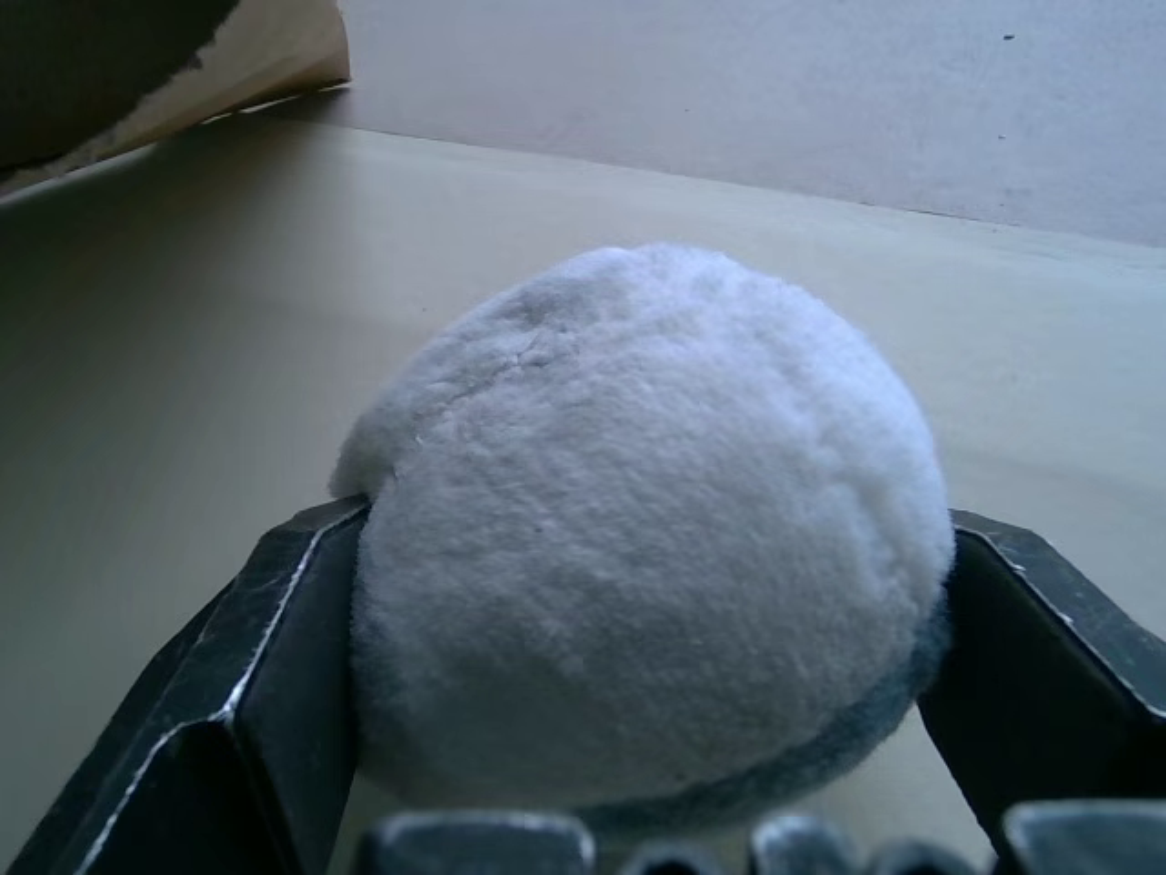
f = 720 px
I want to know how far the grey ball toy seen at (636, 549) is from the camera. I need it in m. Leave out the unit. 0.065
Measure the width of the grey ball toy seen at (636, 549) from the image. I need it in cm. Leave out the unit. 6.4
